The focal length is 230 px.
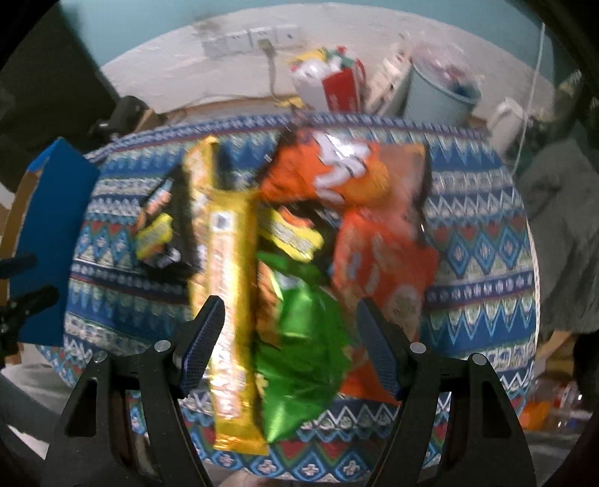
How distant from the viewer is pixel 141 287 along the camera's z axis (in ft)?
0.734

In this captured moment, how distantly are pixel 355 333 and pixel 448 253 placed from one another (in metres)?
0.140

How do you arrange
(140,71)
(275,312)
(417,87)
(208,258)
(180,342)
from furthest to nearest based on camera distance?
1. (140,71)
2. (417,87)
3. (208,258)
4. (275,312)
5. (180,342)

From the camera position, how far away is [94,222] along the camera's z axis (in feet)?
0.789

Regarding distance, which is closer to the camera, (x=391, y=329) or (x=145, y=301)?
(x=391, y=329)

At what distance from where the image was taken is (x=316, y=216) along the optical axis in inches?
8.10

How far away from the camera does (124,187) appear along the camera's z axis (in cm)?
26.1

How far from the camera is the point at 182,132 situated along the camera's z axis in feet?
0.885

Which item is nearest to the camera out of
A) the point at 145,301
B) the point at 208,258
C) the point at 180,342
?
the point at 180,342

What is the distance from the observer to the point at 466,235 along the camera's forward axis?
19.8 centimetres

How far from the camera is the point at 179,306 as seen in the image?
0.216 m

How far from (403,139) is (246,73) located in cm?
73.2

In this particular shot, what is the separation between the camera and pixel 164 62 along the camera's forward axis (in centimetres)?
57.9

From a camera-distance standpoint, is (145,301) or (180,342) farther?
(145,301)

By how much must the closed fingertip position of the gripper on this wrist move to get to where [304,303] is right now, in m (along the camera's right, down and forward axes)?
(0.008, 0.002, 0.014)

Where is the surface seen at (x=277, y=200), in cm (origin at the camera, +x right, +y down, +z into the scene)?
(-1.1, -3.7, 19.9)

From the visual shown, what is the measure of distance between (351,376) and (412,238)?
127 millimetres

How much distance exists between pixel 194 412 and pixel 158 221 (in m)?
0.192

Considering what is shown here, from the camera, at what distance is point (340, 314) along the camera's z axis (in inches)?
5.92

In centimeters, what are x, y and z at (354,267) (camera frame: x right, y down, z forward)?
(5.1, 2.0, 17.8)

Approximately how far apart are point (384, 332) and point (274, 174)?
15.2cm

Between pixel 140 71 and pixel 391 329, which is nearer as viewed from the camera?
pixel 391 329

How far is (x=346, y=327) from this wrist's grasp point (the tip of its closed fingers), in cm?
4.7

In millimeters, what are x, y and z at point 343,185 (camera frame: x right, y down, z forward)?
(41, -43, 170)

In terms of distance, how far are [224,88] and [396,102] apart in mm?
643

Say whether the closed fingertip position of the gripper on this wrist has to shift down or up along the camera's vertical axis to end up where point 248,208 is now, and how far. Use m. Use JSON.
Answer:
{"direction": "up", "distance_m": 0.063}

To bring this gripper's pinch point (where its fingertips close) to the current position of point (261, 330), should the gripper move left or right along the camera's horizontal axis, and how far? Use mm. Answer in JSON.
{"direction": "left", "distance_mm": 21}
